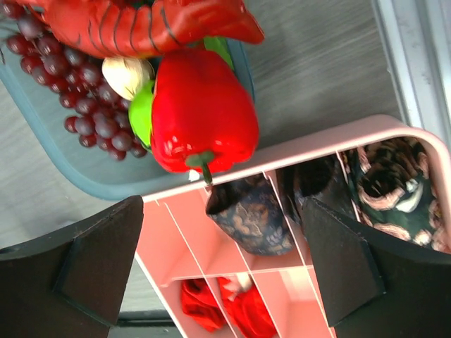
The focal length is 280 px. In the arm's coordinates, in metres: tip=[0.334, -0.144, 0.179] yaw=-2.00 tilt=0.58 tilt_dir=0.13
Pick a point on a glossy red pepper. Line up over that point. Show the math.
Glossy red pepper: at (204, 116)
Where the gripper would land: (274, 130)
Gap right in the picture ≈ -0.020 m
Gap up in the picture ≈ 0.041 m
Picture right, in the arm's axes = (cos(yaw), sin(yaw)) = (cos(-2.00), sin(-2.00)) = (-0.416, -0.909)
Picture up, in the arm's axes = (-sin(yaw), cos(yaw)) = (0.909, -0.416)
Move = gap right * picture right + gap up * picture up = -0.020 * (-0.416, -0.909) + 0.041 * (0.909, -0.416) = (0.046, 0.001) m
New position = tip + move = (0.334, -0.144) + (0.046, 0.001) = (0.380, -0.143) m
Length of the move = sqrt(0.046^2 + 0.001^2) = 0.046 m
Already lined up (within 0.02 m)? 0.046 >= 0.02, so no
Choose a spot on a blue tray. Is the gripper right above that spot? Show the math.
Blue tray: at (108, 179)
Where the gripper would land: (274, 130)
Gap right in the picture ≈ -0.171 m
Gap up in the picture ≈ -0.057 m
Picture right, in the arm's axes = (cos(yaw), sin(yaw)) = (cos(-2.00), sin(-2.00)) = (-0.416, -0.909)
Picture up, in the arm's axes = (-sin(yaw), cos(yaw)) = (0.909, -0.416)
Move = gap right * picture right + gap up * picture up = -0.171 * (-0.416, -0.909) + (-0.057) * (0.909, -0.416) = (0.019, 0.179) m
New position = tip + move = (0.334, -0.144) + (0.019, 0.179) = (0.353, 0.035) m
Length of the move = sqrt(0.019^2 + 0.179^2) = 0.180 m
Lined up (within 0.02 m)? 0.180 >= 0.02, so no
